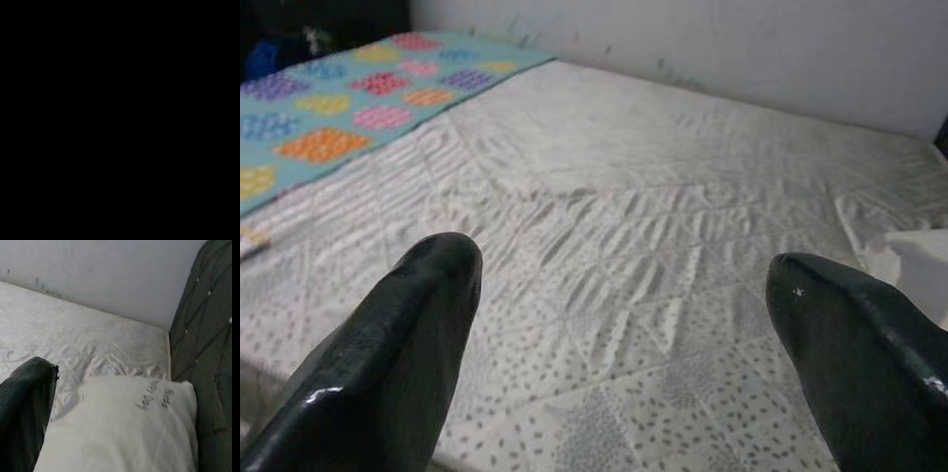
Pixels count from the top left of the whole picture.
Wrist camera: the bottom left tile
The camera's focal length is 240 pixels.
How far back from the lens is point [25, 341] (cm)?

Point [25, 341] sits about 93.0 centimeters away.

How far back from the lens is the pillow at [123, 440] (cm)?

The pillow at [123, 440] sits about 40.3 centimeters away.

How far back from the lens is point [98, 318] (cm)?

Point [98, 318] sits about 129.5 centimeters away.

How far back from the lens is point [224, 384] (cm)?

Point [224, 384] sits about 9.6 centimeters away.

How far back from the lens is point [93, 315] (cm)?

Point [93, 315] sits about 130.5 centimeters away.

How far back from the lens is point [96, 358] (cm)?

Point [96, 358] sits about 94.4 centimeters away.

